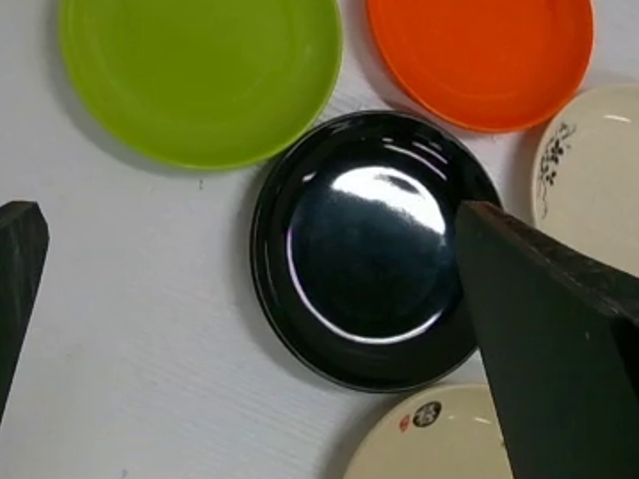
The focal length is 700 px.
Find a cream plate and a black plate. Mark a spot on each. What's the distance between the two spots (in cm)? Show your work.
Cream plate: at (630, 182), depth ≈ 43.7 cm
Black plate: at (358, 285), depth ≈ 37.6 cm
Difference in the image plane ≈ 18.7 cm
Depth difference = 43.7 - 37.6 = 6.1 cm
Total distance = sqrt(difference in the image plane^2 + depth difference^2) = sqrt(18.7^2 + 6.1^2) = 19.7 cm
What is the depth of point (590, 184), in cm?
42.9
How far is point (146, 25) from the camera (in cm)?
36.9
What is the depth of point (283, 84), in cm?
38.1
